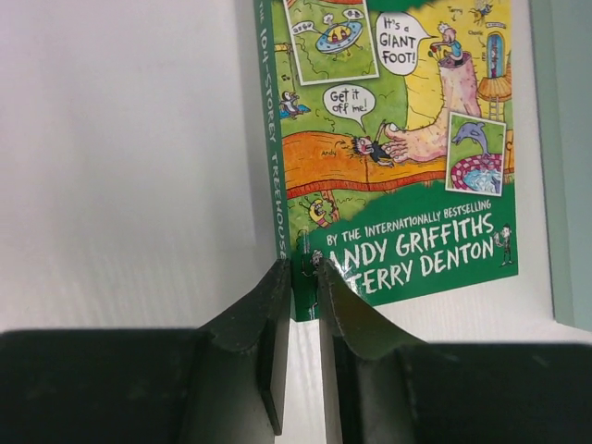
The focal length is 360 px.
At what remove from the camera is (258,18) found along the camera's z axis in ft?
0.481

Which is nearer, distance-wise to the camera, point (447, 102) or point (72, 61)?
point (72, 61)

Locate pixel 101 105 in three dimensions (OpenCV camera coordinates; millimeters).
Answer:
(-73, -43, 131)

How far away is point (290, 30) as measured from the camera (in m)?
0.140

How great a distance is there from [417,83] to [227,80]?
0.082m

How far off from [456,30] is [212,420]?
0.183m

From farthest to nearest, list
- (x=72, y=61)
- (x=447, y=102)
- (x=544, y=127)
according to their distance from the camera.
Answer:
1. (x=544, y=127)
2. (x=447, y=102)
3. (x=72, y=61)

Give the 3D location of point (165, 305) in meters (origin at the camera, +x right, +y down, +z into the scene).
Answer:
(-0.054, 0.033, 0.143)

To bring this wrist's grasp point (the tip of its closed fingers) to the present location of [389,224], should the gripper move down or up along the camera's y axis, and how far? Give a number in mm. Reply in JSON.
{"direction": "up", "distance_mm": 18}

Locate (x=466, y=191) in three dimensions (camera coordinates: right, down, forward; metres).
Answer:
(0.079, -0.015, 0.171)

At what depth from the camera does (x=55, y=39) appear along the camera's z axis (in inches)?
4.91

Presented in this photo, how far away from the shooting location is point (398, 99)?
0.155 m

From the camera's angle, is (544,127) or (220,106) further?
(544,127)

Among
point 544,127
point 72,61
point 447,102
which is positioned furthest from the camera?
point 544,127

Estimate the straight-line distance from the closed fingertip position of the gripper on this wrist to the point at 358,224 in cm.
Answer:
3.0

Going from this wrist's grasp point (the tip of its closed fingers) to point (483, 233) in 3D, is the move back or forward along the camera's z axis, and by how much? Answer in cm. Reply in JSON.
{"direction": "forward", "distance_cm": 2.6}

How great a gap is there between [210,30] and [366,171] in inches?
3.36

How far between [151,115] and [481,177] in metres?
0.150

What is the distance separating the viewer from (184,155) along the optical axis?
0.143m

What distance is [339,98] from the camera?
14.6cm

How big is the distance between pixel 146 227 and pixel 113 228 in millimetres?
12

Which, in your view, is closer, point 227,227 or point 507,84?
point 227,227

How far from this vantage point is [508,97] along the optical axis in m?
0.175

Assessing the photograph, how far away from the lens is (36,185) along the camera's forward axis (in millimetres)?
125

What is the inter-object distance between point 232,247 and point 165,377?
12.1 centimetres

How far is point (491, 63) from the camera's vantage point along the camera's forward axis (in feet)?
0.560

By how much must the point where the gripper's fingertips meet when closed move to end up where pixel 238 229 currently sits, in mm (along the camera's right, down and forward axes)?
(-27, -16, 3)
